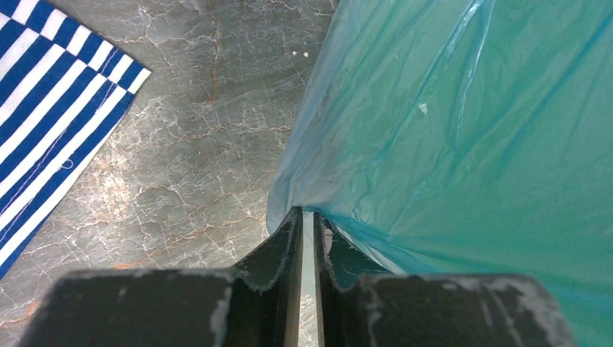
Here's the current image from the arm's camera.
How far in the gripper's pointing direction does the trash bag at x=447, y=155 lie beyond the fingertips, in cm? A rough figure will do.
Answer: 7 centimetres.
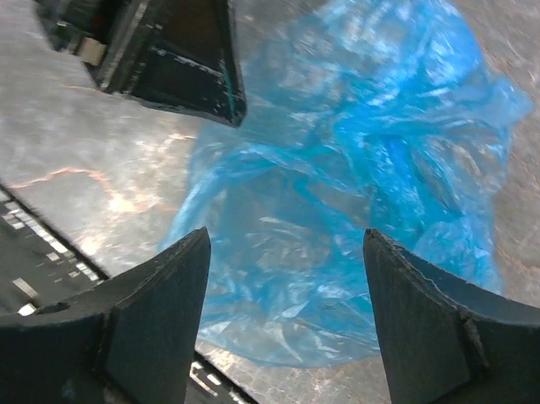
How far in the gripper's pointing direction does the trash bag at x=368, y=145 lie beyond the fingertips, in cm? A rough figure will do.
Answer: 13 centimetres.
